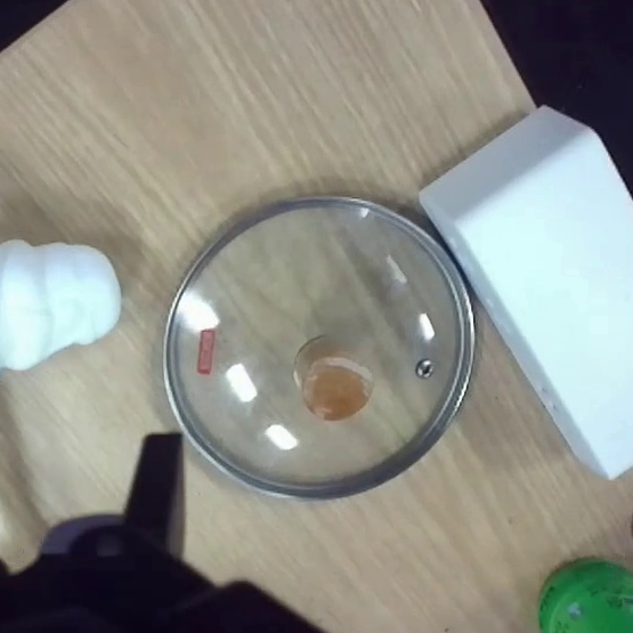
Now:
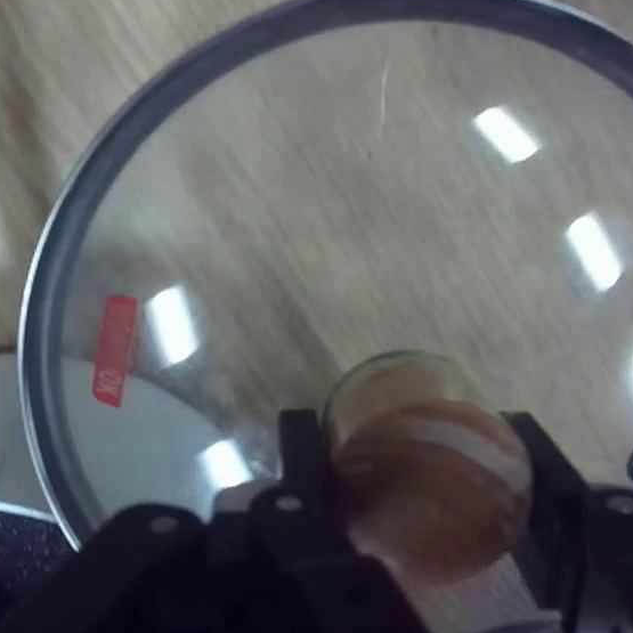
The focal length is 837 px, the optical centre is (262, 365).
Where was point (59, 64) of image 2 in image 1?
[42, 462]
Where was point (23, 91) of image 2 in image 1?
[23, 476]
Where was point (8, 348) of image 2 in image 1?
hidden
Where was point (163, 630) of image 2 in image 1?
on the gripper
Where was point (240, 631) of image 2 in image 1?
on the gripper
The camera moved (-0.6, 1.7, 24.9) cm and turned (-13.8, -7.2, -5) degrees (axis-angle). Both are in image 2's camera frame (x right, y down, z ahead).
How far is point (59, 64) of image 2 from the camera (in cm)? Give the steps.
Match in image 1: (42, 462)
Lens distortion: small
Without the rotation = (42, 462) rotated by (13.8, 7.2, 5) degrees = (152, 245)
Disparity in y = 245 - 64 = 181 px
Pixels from centre = 245 - 365 = -120 px
Depth = (focal length * move down - pixels from centre * move ahead) / disparity = (837 * 1.7 - (-120) * 24.9) / 181 = (1422.9 - (-2988)) / 181 = 4410.9 / 181 = 24.4 cm
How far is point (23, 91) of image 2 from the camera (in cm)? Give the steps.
Match in image 1: (23, 476)
Lens distortion: small
Without the rotation = (23, 476) rotated by (13.8, 7.2, 5) degrees = (134, 257)
Disparity in y = 257 - 91 = 166 px
Pixels from centre = 257 - 365 = -108 px
Depth = (focal length * move down - pixels from centre * move ahead) / disparity = (837 * 1.7 - (-108) * 24.9) / 166 = (1422.9 - (-2689.2)) / 166 = 4112.1 / 166 = 24.8 cm
